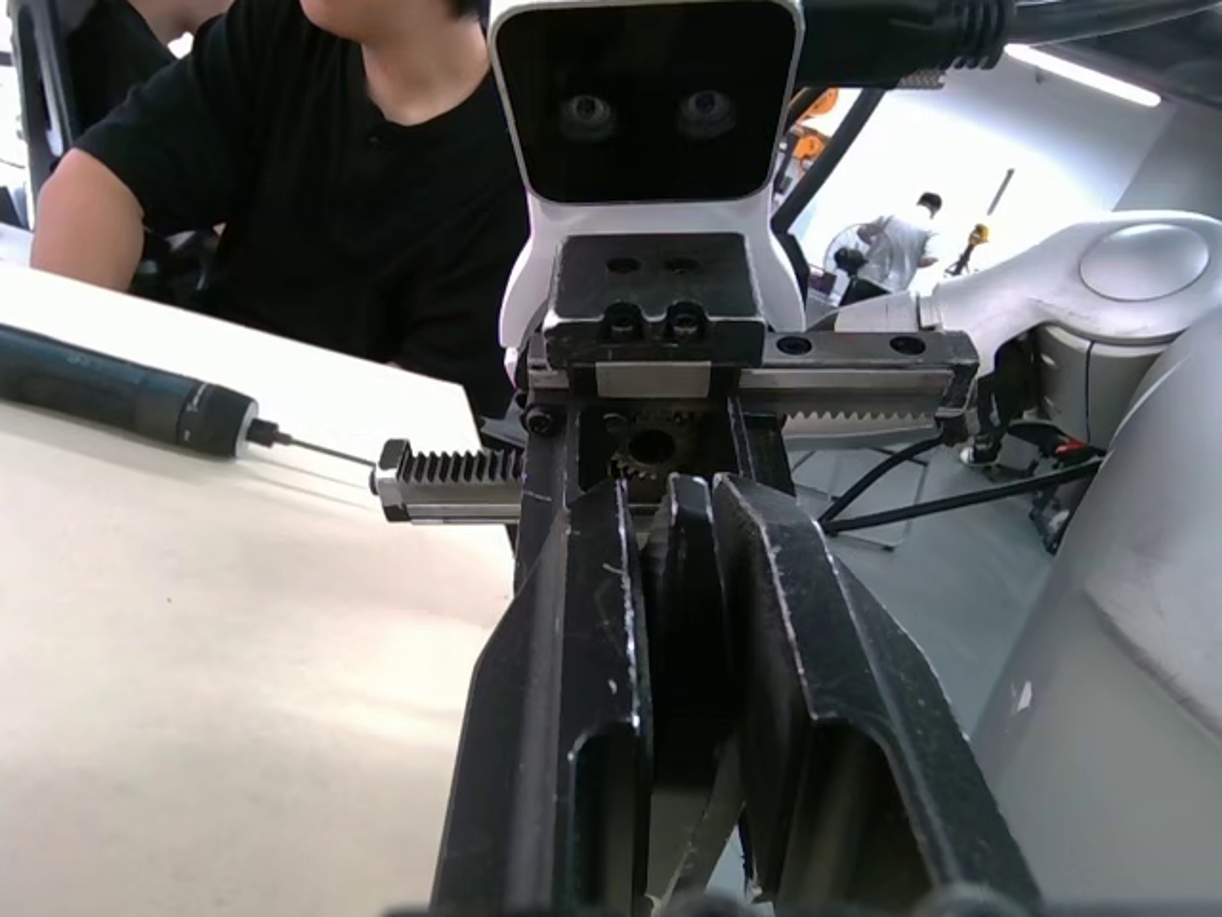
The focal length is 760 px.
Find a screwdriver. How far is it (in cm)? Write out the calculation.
Pixel: (48, 373)
Opposite edges: (173, 444), (191, 378)
Apparent span = √((191 - 173)² + (444 - 378)²) = 68 px
True span ≈ 3.9 cm
Distance = focal length · true span / apparent span = 760 · 3.9 / 68 = 43.6 cm
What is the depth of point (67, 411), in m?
0.409
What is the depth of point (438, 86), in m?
0.791
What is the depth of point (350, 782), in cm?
27.6
